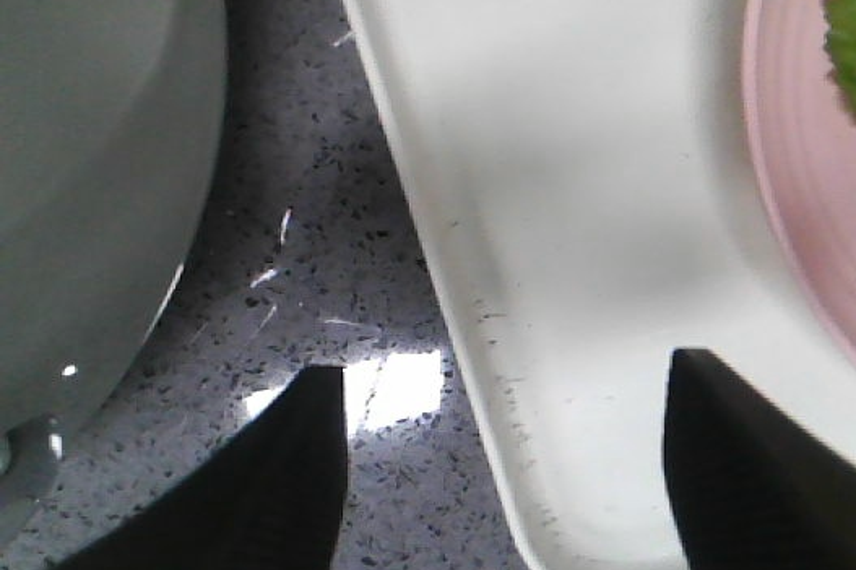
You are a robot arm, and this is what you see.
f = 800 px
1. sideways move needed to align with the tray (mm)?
14mm right.
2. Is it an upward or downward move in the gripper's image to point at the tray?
Up.
